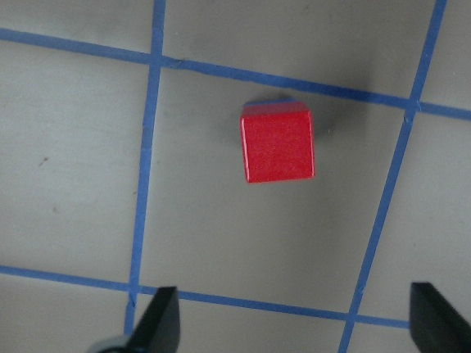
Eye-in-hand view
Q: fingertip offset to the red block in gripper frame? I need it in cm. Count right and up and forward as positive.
[-0.4, 6.5, 11.6]
